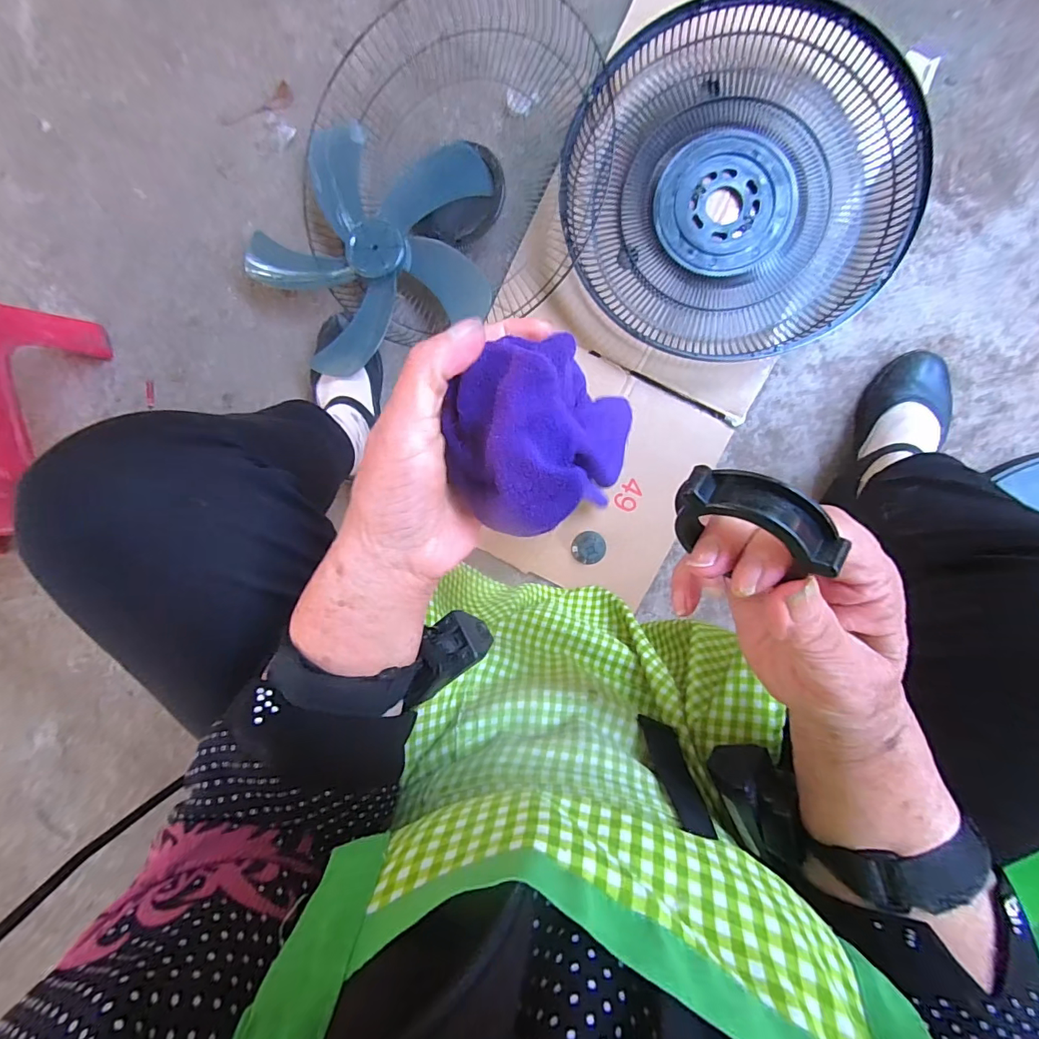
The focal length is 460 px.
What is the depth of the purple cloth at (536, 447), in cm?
22.0
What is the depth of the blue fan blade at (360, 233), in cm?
61.4
